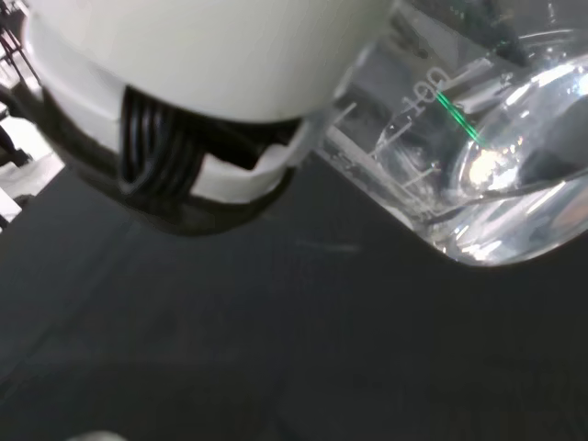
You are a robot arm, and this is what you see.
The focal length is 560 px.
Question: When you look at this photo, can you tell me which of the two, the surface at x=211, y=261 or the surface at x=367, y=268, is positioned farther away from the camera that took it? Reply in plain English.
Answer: It would be the surface at x=211, y=261.

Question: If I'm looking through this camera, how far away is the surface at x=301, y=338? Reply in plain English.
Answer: Approximately 326 millimetres.

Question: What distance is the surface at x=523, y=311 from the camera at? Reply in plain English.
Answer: The surface at x=523, y=311 sits about 274 millimetres away.

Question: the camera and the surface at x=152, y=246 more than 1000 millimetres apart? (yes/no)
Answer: no

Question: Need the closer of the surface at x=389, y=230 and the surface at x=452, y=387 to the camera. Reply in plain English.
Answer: Looks like the surface at x=452, y=387.

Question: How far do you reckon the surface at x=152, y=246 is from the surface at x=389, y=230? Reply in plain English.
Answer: Roughly 222 millimetres in a straight line.

